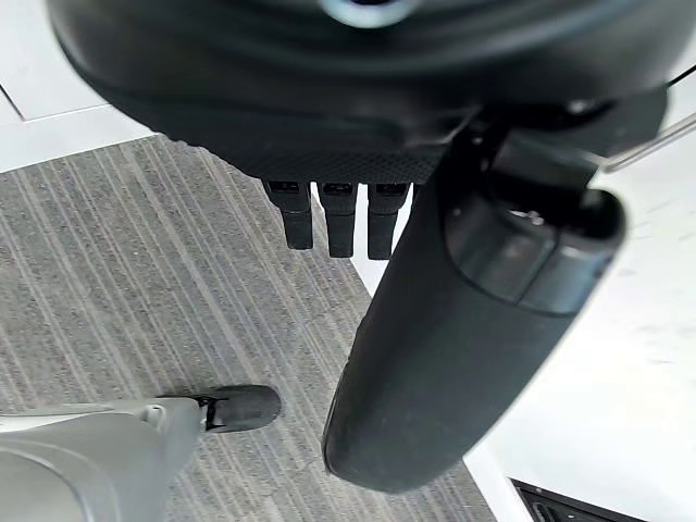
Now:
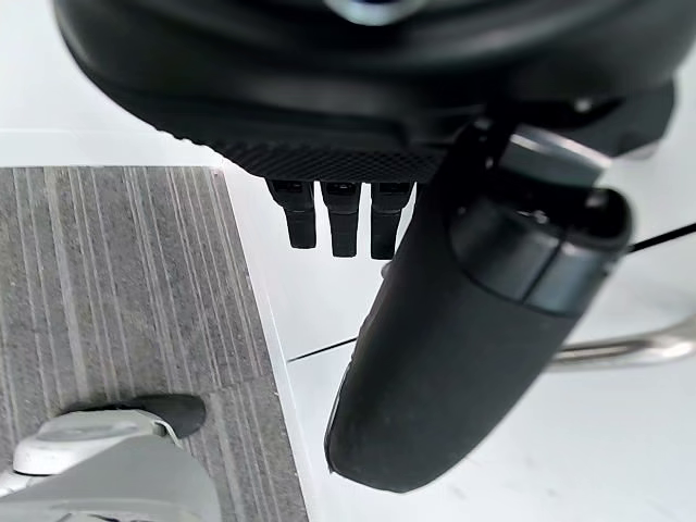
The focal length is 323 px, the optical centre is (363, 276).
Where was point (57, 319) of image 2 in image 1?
[184, 275]
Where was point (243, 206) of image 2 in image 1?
hidden
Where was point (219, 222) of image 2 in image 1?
hidden
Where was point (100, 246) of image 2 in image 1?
[194, 207]
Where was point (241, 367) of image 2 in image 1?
[341, 288]
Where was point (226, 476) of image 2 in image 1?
hidden
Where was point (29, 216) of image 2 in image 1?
[126, 192]
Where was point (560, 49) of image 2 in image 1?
on the gripper
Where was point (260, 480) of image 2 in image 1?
hidden
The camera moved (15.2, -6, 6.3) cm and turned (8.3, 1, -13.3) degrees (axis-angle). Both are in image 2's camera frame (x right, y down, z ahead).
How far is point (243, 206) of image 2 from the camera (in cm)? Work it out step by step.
In image 1: hidden, so can't triangulate
Estimated depth ≈ 59.9 cm
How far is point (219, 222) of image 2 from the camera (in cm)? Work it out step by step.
In image 1: hidden, so can't triangulate
Estimated depth ≈ 64.9 cm
